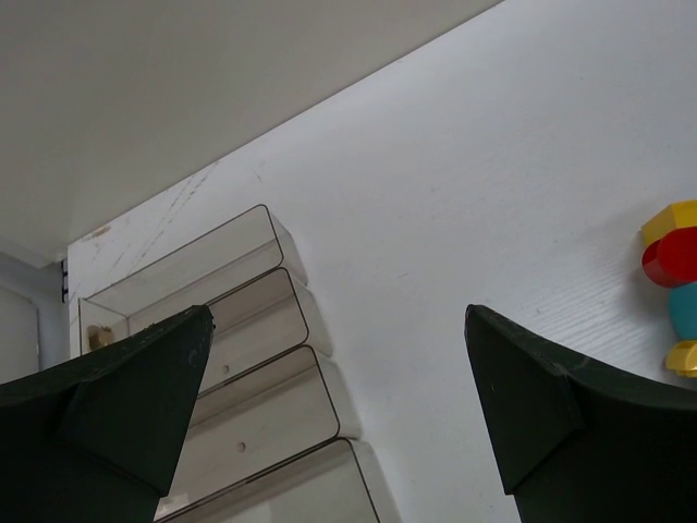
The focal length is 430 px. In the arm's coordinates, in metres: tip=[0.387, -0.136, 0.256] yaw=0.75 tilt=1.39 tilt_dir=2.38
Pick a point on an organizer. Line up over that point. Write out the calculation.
Organizer: pixel (274, 413)
Going straight down, the gripper lands at: (435, 418)
Error right in the picture ≈ -0.147 m
Error up in the picture ≈ 0.012 m
Picture right, in the arm's axes = (cos(yaw), sin(yaw)) = (cos(0.75), sin(0.75)) = (0.732, 0.682)
Picture up, in the arm's axes = (-sin(yaw), cos(yaw)) = (-0.682, 0.732)
Move = error right × picture right + error up × picture up = -0.147 × (0.732, 0.682) + 0.012 × (-0.682, 0.732) = (-0.116, -0.091) m
Target = tip + move = (0.387, -0.136) + (-0.116, -0.091) = (0.271, -0.227) m
Distance to move = √((-0.116)² + (-0.091)²) = 0.147 m
Lined up before moving (within 0.02 m)? 0.147 ≥ 0.02, so no
